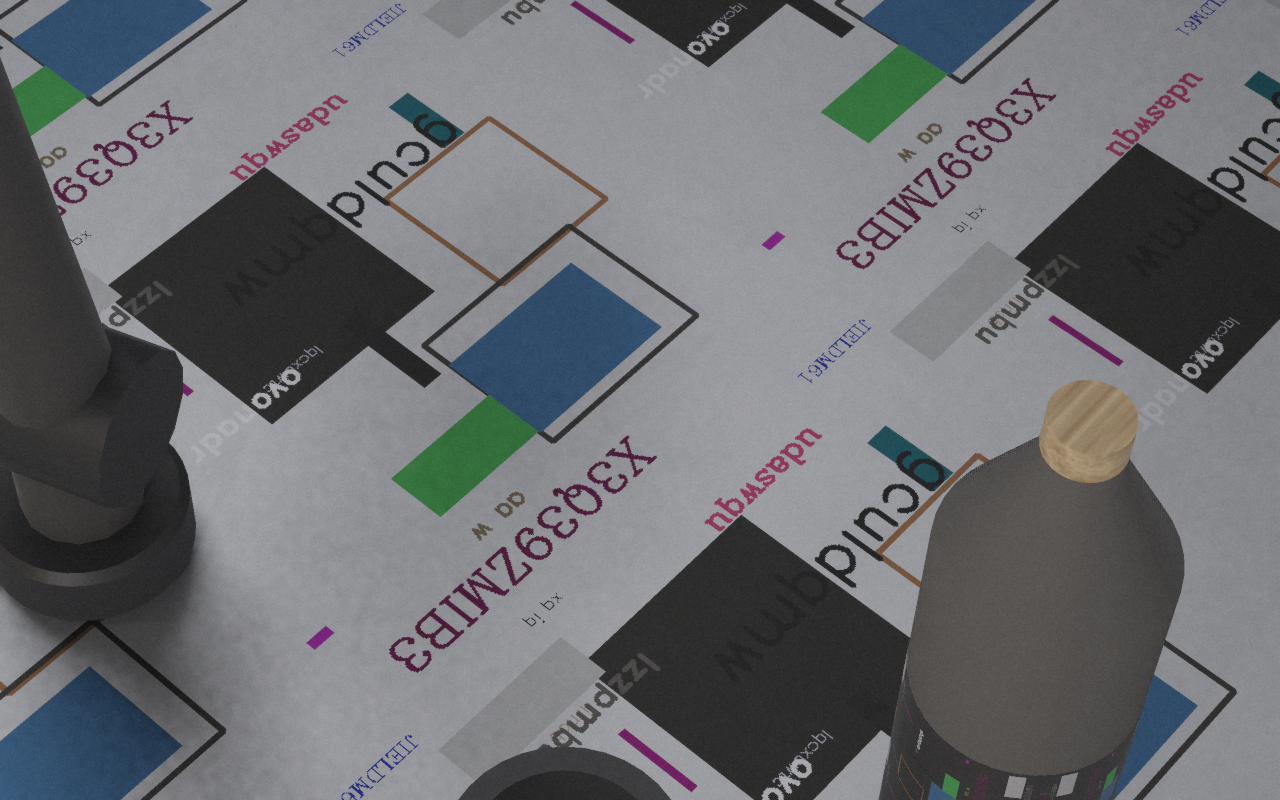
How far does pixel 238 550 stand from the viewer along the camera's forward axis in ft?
4.098

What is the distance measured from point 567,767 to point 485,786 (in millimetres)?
34

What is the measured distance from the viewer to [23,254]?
1035mm

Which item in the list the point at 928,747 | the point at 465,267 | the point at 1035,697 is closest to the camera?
the point at 1035,697

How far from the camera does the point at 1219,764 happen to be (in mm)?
1198

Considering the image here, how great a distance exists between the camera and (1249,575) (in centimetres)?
125.6

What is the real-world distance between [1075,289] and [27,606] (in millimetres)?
509

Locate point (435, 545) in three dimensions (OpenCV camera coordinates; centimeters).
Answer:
(-9.0, 6.4, 125.4)

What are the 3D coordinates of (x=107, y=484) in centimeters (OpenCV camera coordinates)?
(-21.5, 3.4, 114.6)

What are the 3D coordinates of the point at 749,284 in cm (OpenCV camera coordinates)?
(5.2, -5.5, 134.9)

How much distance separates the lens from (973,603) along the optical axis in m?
0.958

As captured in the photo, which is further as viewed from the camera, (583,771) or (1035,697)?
(583,771)

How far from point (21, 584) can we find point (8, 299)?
197 mm

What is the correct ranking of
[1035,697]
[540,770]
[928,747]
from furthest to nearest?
1. [540,770]
2. [928,747]
3. [1035,697]

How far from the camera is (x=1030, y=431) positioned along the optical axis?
4.267 feet

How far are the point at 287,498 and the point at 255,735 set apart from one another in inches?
4.80

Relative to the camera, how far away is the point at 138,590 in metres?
1.216

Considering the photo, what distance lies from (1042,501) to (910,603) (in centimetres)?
31.5

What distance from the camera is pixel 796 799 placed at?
1.182m

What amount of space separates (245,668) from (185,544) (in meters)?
0.062

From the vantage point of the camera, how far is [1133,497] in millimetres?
938

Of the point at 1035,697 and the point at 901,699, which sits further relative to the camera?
the point at 901,699
